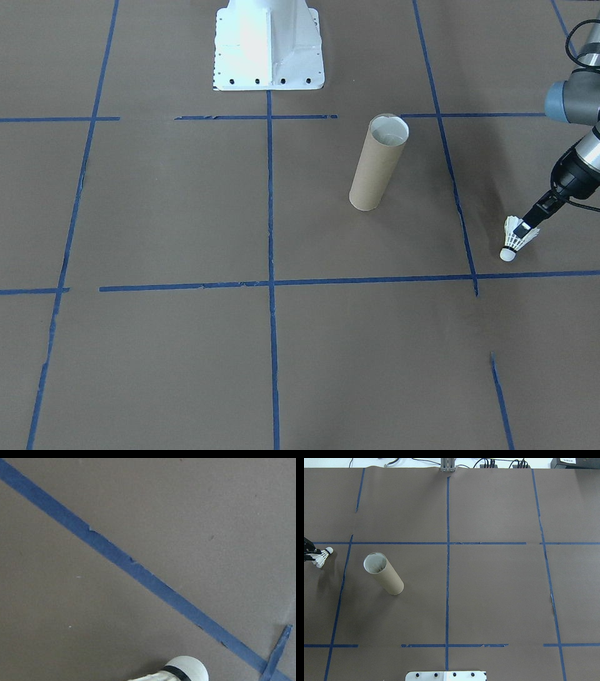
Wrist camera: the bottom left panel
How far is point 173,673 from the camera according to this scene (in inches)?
7.23

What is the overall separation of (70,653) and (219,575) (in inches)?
4.49

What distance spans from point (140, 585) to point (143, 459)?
0.081m

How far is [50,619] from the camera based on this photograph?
0.177m

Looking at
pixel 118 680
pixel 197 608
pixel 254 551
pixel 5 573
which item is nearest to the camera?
pixel 5 573

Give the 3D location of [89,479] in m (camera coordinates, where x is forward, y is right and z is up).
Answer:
(0.192, -0.035, 0.053)

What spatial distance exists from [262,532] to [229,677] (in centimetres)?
10.9

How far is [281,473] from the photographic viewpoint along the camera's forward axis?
0.872 feet

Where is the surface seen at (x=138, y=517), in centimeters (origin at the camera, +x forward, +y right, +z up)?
(20.5, -0.6, 3.3)

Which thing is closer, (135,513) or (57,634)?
(57,634)

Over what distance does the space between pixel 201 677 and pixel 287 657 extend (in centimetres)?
10.0

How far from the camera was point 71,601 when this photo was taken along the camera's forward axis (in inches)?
7.18

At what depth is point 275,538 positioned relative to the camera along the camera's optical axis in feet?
0.846

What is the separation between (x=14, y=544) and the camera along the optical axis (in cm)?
17.1

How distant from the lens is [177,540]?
217 mm

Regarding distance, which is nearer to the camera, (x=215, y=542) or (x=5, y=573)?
(x=5, y=573)

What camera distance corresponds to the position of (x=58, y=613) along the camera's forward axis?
17.9 cm

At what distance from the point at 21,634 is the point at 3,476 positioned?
8.4 cm

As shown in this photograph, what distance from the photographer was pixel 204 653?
0.220 m

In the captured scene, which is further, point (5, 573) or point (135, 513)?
point (135, 513)

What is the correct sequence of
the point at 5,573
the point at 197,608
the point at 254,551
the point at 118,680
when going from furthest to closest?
the point at 254,551, the point at 197,608, the point at 118,680, the point at 5,573

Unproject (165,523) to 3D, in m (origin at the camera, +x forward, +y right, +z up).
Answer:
(0.214, 0.011, 0.030)
